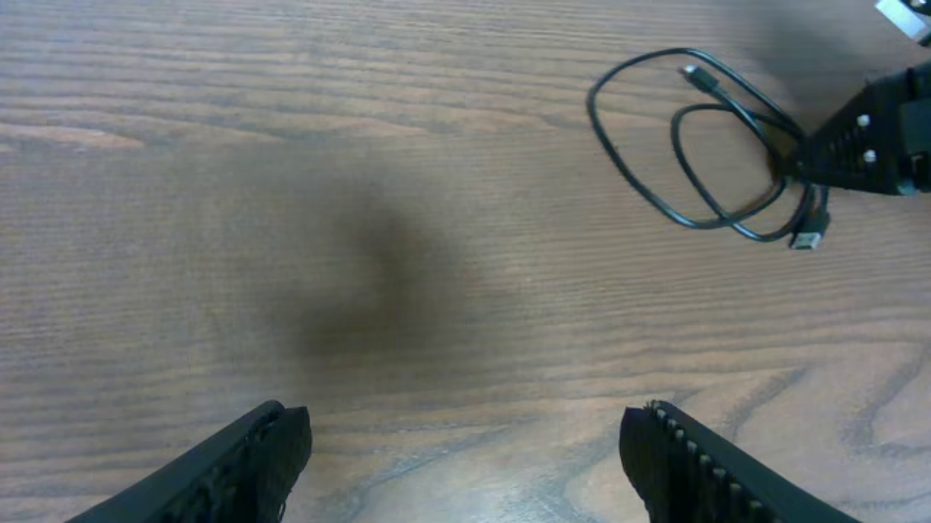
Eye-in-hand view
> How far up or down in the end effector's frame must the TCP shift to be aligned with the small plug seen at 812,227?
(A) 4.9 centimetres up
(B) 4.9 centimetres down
(B) 4.9 centimetres down
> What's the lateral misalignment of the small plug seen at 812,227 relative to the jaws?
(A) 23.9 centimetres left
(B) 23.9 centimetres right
(B) 23.9 centimetres right
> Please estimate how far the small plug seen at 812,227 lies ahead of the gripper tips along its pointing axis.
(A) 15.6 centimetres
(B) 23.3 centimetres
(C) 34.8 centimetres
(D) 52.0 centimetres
(B) 23.3 centimetres
